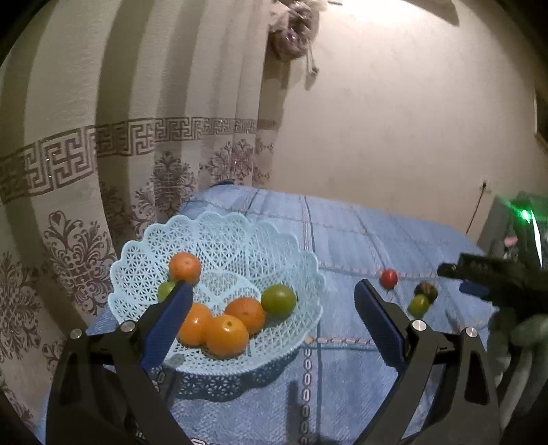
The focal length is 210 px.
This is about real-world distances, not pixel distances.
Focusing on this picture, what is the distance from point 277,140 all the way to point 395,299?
100.1 cm

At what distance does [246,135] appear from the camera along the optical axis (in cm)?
66.3

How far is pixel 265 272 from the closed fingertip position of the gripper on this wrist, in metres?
0.129

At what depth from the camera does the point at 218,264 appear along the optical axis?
0.268m

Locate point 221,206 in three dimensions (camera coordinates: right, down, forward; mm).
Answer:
(-100, -37, 411)

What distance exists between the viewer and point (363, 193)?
111.4cm

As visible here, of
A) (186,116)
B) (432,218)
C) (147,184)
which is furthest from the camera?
(432,218)

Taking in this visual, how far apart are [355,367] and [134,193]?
0.333 meters

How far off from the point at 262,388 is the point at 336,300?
0.473 feet

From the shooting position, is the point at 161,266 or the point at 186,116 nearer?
the point at 161,266

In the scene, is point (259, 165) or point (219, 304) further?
point (259, 165)

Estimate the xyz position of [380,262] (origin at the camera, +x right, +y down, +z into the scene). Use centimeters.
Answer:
(18.5, 6.4, 32.4)

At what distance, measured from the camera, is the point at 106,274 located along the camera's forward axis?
183 millimetres

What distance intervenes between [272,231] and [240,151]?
491 mm

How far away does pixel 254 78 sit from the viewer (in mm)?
576

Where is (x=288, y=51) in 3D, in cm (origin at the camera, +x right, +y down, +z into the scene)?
(7.1, -74.9, 68.3)

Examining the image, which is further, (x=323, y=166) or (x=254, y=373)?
(x=323, y=166)

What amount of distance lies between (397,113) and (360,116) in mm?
222

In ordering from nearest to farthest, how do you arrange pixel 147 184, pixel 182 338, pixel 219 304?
pixel 182 338 < pixel 219 304 < pixel 147 184

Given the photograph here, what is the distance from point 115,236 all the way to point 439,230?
2.501ft

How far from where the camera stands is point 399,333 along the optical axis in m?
0.065

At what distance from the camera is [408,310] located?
231 mm

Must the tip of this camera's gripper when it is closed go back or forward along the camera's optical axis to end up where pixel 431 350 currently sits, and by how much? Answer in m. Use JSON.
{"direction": "back", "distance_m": 0.082}

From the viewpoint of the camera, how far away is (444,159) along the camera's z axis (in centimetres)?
91.9

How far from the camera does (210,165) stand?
1.882ft

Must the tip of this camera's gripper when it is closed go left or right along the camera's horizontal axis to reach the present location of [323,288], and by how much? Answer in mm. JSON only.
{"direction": "right", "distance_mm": 48}

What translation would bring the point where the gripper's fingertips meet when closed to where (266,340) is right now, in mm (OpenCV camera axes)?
(-4, 70, 42)
